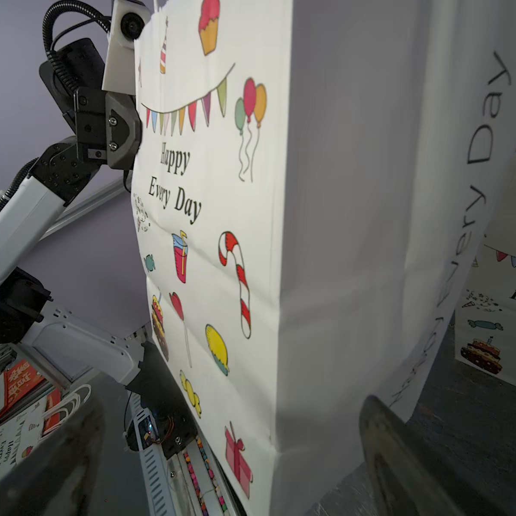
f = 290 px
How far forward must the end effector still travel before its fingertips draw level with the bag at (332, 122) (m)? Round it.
0.02 metres
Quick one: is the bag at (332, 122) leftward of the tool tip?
no
